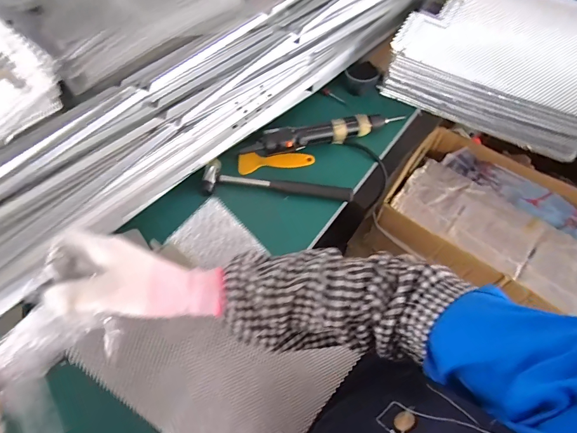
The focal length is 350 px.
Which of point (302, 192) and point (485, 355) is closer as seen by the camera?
point (485, 355)

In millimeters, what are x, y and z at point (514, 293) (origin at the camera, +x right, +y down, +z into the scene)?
(378, 128, 596)

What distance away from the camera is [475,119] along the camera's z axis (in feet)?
2.05

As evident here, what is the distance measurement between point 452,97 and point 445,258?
286 millimetres

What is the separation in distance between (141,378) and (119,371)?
0.03 metres

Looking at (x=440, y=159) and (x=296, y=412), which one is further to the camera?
(x=440, y=159)

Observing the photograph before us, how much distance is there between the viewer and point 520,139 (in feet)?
2.03

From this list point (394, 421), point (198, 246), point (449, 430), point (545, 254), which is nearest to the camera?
point (449, 430)

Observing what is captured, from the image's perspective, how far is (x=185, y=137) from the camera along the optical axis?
54.2 centimetres

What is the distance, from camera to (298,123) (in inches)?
27.77

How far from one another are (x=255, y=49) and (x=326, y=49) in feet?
0.42

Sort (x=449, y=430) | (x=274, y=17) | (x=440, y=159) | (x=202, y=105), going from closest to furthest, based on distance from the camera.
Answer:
(x=449, y=430) < (x=202, y=105) < (x=274, y=17) < (x=440, y=159)

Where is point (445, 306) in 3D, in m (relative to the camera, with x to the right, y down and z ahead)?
(0.136, 0.078, 0.305)

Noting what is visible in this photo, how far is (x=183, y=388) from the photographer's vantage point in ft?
1.50

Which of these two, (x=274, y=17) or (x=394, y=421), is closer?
(x=394, y=421)

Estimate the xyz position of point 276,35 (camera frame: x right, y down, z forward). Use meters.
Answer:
(-0.021, -0.306, 0.599)

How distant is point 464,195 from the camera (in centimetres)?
75.4

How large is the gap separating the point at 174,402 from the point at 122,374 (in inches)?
3.13

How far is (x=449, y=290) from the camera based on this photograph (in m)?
0.32

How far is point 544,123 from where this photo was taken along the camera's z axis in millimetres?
559

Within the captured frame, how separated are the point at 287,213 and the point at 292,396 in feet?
0.95

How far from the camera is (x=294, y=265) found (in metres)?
0.37

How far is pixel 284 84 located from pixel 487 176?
0.51 m
